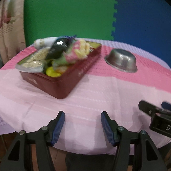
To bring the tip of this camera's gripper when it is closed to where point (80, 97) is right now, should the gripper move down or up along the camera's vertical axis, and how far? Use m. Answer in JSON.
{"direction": "up", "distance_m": 0.020}

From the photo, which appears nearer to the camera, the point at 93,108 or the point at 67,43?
the point at 93,108

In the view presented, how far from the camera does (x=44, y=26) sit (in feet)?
1.546

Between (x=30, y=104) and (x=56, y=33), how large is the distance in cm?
59.9

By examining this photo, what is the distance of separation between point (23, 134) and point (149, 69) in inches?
16.16

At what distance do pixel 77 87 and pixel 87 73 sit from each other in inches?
2.02

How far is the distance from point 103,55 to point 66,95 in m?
0.225

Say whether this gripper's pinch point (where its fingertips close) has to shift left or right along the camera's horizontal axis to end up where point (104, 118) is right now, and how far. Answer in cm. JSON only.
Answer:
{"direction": "right", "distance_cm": 3.0}

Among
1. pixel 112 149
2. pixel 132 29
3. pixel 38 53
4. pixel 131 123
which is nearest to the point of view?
pixel 112 149

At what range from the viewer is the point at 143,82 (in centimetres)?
19.1

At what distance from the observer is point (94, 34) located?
493 mm

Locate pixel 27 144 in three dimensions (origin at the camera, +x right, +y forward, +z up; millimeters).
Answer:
(-56, 46, -56)

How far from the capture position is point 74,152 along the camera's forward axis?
0.283 feet

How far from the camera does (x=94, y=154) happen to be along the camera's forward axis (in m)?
0.084

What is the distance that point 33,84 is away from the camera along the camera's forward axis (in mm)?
160

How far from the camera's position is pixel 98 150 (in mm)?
84

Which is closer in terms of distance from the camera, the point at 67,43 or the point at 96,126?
the point at 96,126

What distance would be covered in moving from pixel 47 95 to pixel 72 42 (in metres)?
0.154

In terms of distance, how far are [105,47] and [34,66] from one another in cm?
36.5

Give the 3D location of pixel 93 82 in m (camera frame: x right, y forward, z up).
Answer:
(0.018, 0.179, 0.007)

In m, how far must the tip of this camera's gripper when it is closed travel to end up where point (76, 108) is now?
0.011

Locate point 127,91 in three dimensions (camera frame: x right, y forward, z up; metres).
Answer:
(0.094, 0.163, -0.011)

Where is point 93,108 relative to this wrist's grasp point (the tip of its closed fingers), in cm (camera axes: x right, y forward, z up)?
(1.8, 0.4, 0.5)

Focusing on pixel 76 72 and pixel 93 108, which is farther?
pixel 76 72

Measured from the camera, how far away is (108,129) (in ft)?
0.260

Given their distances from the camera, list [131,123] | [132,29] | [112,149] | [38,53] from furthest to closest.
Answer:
[132,29] → [38,53] → [131,123] → [112,149]

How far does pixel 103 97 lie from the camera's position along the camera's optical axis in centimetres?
14.9
